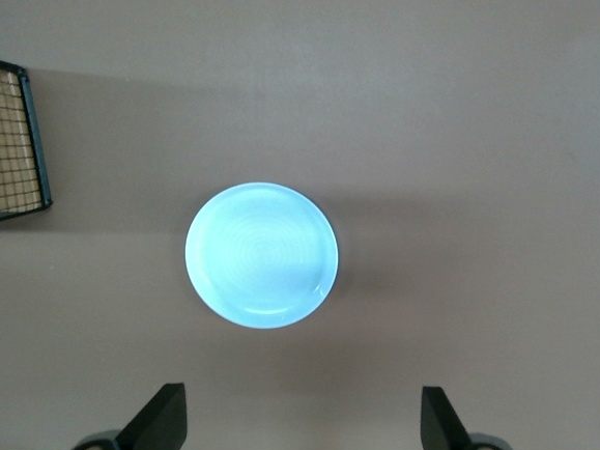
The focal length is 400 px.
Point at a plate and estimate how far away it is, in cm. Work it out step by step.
Position in the image: (261, 253)
Edges: (186, 255), (337, 255)
Size in the image = 337 − 186 = 151 px
Actual size ≈ 18.7 cm
Depth = focal length × actual size ÷ size in the image = 400 × 18.7 ÷ 151 = 49.5 cm
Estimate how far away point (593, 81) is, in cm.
45.9
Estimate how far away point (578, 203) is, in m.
0.497
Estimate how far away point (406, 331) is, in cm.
53.9
